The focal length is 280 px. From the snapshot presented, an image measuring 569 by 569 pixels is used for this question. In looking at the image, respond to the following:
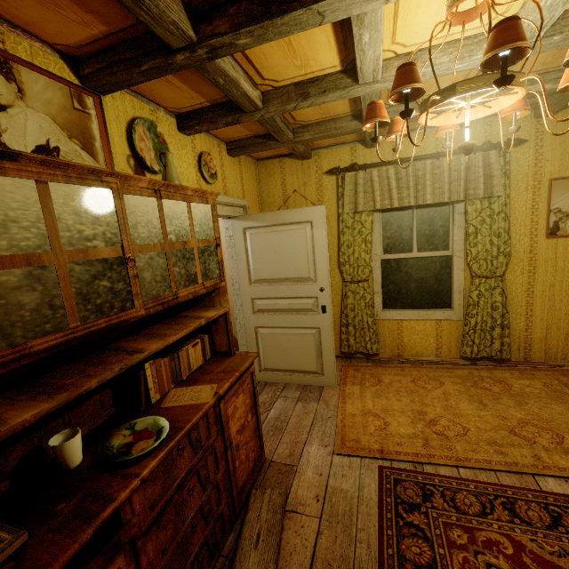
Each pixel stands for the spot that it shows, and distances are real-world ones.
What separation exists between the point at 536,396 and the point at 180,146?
4.17 metres

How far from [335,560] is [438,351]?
9.31ft

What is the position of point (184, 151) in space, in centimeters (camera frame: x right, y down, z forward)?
(-87, -116, 248)

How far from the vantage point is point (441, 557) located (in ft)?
5.21

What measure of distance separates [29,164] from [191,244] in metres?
0.89

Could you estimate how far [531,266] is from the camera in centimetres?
327

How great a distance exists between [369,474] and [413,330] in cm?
212

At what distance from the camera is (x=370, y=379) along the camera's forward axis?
350 cm

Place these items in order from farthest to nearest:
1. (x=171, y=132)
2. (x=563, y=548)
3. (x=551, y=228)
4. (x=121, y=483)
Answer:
(x=551, y=228) → (x=171, y=132) → (x=563, y=548) → (x=121, y=483)

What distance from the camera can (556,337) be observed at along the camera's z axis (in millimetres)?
3334

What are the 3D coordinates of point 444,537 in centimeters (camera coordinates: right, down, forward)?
(95, 150, 169)

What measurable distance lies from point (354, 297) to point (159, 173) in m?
2.74

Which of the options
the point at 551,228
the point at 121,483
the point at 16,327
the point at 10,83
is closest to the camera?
the point at 16,327

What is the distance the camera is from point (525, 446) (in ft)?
7.46

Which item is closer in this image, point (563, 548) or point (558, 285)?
point (563, 548)

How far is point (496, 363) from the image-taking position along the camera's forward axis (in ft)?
11.7

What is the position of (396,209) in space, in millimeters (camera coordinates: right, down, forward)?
(1439, -969, 3670)

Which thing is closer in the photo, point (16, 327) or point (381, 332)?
point (16, 327)

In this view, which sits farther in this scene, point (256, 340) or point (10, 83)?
point (256, 340)

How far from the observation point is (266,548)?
1.69 metres

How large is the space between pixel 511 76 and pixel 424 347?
11.0 feet

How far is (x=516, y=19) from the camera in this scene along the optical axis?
1.00 m

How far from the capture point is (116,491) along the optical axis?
1.09 m
